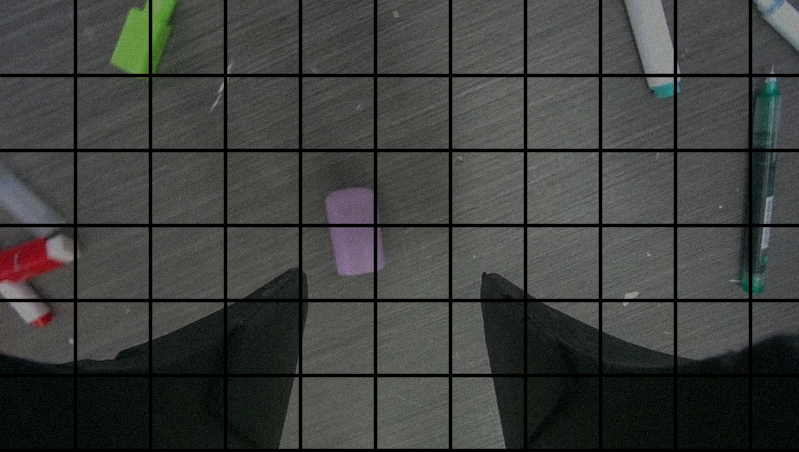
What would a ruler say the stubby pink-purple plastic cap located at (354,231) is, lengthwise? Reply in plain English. My estimate is 4.0 cm.
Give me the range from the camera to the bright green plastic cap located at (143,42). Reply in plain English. The bright green plastic cap located at (143,42) sits about 16.2 cm away.
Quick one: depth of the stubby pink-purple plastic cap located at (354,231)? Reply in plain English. Around 18.8 cm.
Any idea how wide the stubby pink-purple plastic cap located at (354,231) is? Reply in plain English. Best guess: 2.3 cm.
